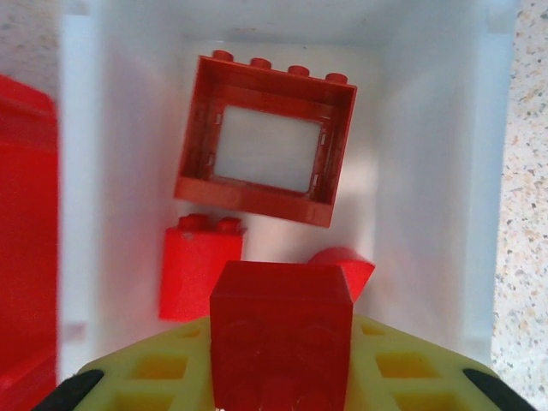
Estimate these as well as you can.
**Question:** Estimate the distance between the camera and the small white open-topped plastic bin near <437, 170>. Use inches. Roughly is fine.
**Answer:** 4

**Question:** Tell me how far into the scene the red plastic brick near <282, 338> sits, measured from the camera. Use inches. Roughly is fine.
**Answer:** 3

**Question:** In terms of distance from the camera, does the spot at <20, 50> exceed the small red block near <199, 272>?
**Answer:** Yes.

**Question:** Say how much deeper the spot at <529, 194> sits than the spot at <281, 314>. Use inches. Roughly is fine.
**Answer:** 4

